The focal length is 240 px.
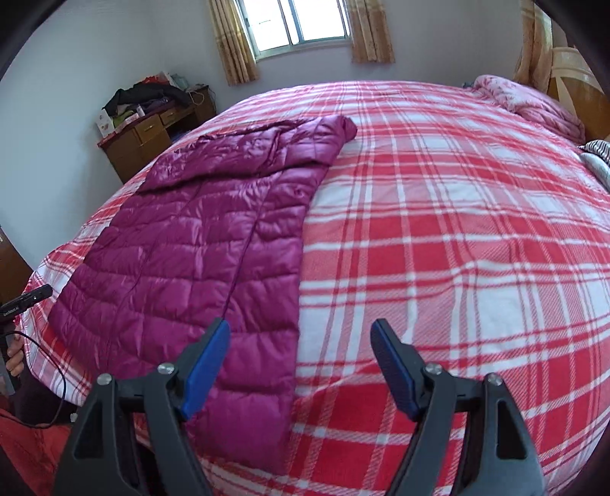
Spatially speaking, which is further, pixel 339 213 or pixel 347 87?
pixel 347 87

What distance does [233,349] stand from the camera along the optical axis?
0.16 metres

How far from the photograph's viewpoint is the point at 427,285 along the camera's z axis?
0.17 m

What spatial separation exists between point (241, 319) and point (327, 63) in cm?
232.9

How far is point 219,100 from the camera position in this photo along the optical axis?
2.01 m

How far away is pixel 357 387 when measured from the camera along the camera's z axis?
13.3cm

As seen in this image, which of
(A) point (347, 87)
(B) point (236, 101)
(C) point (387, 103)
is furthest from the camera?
(B) point (236, 101)

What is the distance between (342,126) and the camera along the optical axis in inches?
13.67

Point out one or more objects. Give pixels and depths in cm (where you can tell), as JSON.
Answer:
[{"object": "pink blanket", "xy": [534, 102]}, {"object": "jacket", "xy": [198, 244], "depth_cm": 25.4}]

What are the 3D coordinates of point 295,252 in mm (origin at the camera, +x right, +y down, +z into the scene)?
(-2, -8, 211)

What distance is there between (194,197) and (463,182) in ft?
1.28

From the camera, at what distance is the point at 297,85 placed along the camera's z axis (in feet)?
5.85

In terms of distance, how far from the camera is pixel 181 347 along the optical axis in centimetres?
17.4

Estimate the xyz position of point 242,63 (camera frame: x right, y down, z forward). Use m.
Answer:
(-0.517, -1.868, 1.586)

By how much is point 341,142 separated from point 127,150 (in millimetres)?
1951

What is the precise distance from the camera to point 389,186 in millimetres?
264

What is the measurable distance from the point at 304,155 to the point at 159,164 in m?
0.35

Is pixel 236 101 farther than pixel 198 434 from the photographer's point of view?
Yes
